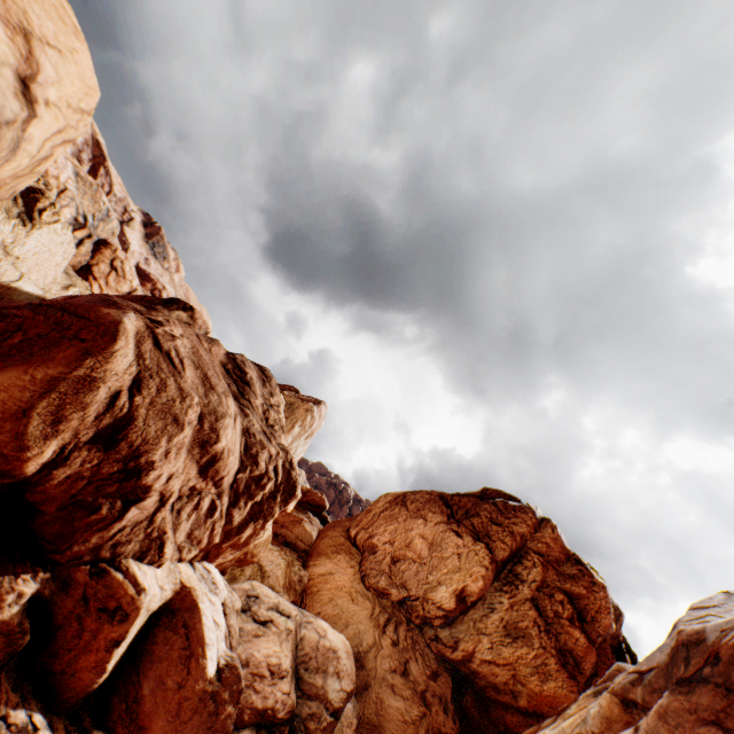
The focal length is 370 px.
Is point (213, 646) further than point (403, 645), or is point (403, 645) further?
point (403, 645)

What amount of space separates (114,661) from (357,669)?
24.0 metres

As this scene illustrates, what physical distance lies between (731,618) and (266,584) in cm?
2965

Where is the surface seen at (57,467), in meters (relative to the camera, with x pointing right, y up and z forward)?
(-8.86, -2.88, 10.52)

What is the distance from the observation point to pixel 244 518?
18.0 metres

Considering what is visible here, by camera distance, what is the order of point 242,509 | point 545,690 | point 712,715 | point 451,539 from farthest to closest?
point 451,539, point 545,690, point 242,509, point 712,715

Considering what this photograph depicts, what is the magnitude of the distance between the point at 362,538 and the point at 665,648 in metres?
27.2

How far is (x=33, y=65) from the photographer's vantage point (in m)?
2.85

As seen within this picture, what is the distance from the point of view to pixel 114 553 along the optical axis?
40.0ft

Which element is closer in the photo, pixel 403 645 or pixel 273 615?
pixel 273 615

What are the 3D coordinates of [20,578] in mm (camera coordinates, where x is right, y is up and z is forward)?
(-9719, -5928, 10281)

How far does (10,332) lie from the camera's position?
38.2 ft

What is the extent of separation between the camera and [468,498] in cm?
3519

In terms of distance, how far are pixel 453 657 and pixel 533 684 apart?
5.68 metres

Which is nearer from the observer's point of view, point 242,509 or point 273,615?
point 242,509

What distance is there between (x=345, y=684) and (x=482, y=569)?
11389mm

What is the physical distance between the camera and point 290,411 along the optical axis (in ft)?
124

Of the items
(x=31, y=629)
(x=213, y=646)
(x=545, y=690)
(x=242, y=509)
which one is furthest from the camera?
(x=545, y=690)

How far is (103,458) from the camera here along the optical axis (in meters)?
11.4

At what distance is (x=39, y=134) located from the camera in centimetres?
313

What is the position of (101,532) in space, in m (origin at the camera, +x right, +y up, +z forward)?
(-8.54, -5.33, 11.80)

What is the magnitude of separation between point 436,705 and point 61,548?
1190 inches

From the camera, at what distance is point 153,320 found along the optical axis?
1528 cm
